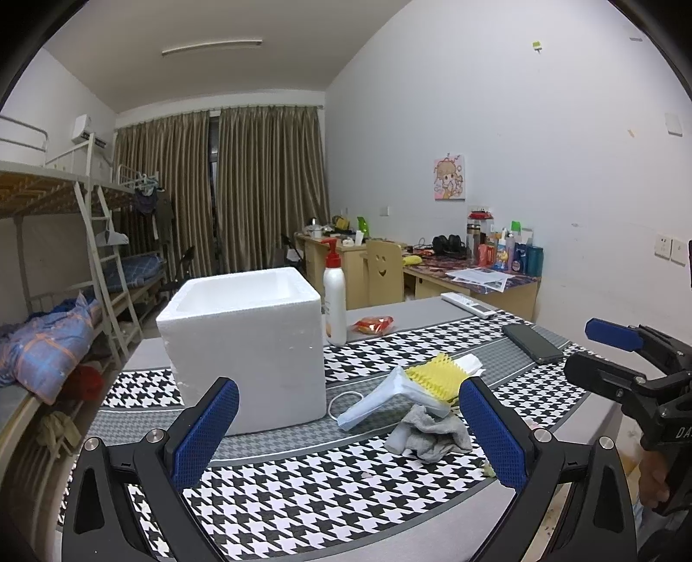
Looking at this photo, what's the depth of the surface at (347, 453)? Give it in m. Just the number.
0.26
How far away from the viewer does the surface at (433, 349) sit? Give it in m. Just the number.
0.48
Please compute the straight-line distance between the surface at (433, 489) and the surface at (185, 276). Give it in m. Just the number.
3.36
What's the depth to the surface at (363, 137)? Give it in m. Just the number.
2.51
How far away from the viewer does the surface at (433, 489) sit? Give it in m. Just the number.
0.20
